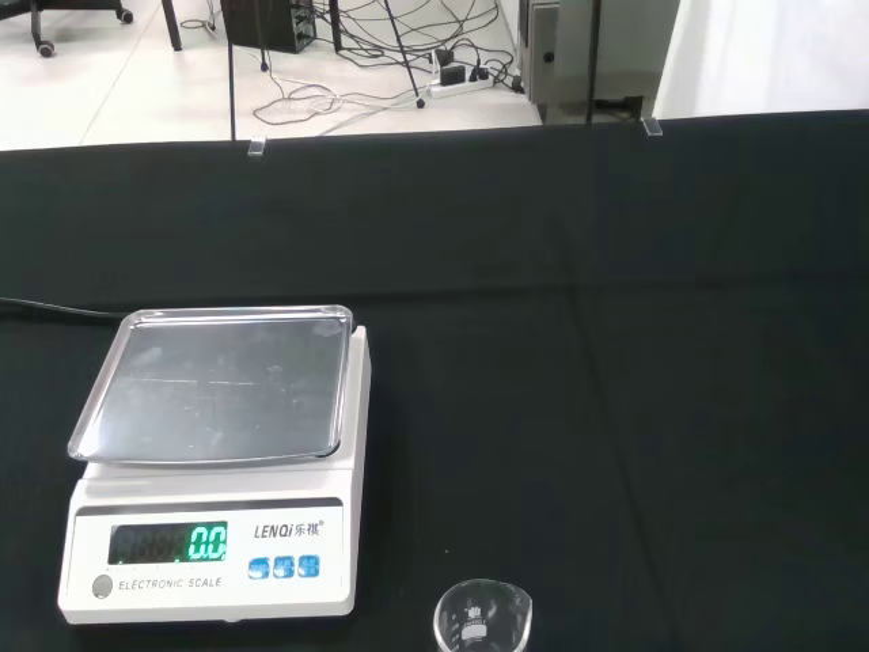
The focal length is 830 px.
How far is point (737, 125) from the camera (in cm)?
104.4
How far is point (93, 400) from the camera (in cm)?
60.0
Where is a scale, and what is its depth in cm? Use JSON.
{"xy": [215, 505], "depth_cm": 55.6}
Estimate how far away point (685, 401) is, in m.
0.684
